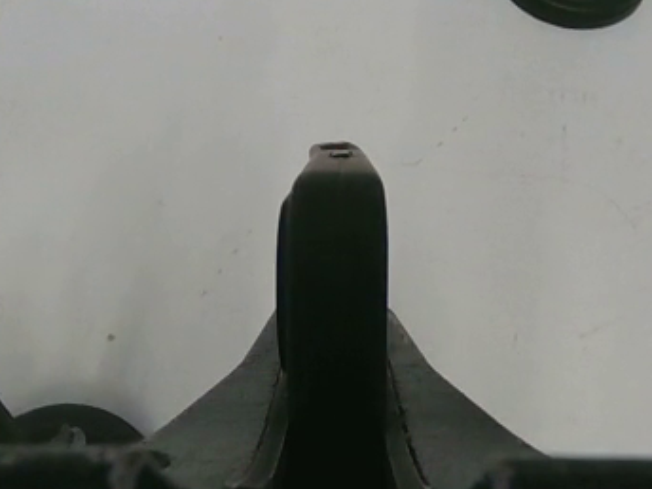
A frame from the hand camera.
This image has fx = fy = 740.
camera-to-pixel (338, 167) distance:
0.10 m.
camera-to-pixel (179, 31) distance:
0.52 m.
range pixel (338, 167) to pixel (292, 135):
0.39 m.
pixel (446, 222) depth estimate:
0.46 m.
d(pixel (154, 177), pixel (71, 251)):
0.07 m.
